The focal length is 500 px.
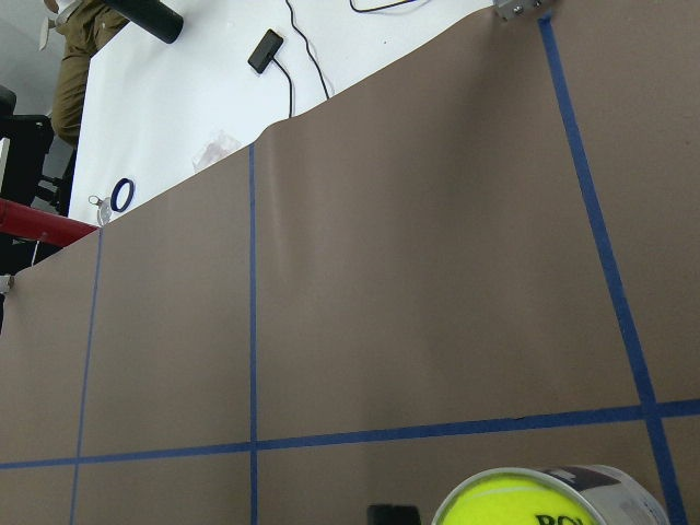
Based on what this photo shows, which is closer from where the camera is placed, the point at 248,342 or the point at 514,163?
the point at 514,163

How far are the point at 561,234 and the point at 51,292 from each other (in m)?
0.96

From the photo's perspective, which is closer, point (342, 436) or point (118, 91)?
point (342, 436)

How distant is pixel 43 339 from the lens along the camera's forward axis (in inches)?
37.99

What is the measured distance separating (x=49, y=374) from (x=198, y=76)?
2.141 ft

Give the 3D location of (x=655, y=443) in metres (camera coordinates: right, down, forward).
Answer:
(0.209, 0.126, 0.345)

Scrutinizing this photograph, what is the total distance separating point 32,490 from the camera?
2.819ft

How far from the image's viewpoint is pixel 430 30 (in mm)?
692

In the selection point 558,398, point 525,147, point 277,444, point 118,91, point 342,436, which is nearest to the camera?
point 558,398

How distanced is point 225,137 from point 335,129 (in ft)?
1.30

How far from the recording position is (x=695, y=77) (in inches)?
15.02

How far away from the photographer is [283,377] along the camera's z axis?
568mm

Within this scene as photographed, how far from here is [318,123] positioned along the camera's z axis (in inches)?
24.74

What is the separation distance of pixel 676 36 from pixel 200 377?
2.024 feet

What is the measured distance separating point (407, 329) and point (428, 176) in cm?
15.5

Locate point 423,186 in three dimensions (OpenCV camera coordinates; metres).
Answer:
(0.074, -0.075, 0.511)

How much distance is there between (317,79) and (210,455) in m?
0.58

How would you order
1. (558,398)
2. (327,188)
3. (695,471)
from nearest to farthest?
(695,471), (558,398), (327,188)

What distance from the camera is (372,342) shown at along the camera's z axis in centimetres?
50.6

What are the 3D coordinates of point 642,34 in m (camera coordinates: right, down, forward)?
(0.240, -0.186, 0.412)

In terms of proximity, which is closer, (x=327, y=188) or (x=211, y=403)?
(x=327, y=188)

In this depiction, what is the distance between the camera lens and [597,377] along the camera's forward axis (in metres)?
0.38

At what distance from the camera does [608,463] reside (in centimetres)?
35.9
